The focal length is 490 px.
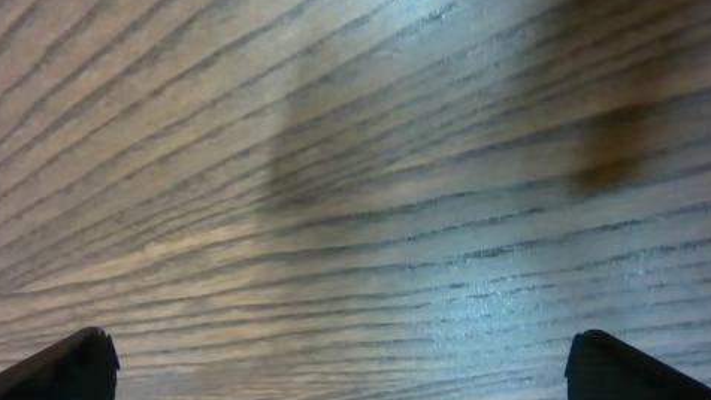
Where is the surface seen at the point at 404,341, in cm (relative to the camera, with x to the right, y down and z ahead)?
(1.5, 4.4, 15.4)

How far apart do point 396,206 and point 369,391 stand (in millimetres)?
73

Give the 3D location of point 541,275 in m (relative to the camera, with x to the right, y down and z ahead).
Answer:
(0.049, 0.020, 0.130)

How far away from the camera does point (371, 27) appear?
114 millimetres

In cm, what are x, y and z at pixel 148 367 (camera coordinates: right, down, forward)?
(-8.6, 7.0, 20.0)

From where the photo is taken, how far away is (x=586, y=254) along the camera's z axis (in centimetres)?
12.4

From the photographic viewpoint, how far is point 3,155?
0.170 m

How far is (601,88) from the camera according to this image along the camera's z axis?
0.106 metres

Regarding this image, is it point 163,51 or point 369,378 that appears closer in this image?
point 163,51

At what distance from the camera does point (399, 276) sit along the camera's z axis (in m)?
0.144

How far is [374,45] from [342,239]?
0.057 metres

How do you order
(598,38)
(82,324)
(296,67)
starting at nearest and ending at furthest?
(598,38) < (296,67) < (82,324)

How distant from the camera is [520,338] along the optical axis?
141 mm

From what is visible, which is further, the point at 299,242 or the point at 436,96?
the point at 299,242

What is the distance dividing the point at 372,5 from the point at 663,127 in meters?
0.070

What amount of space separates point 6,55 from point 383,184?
0.128 meters

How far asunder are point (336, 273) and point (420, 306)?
27 mm

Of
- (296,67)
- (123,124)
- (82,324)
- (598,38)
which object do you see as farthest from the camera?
(82,324)

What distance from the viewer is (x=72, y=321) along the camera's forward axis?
20.2 cm

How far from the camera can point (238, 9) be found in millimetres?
121

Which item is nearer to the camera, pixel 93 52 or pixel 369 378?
pixel 93 52

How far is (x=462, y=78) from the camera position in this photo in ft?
0.371
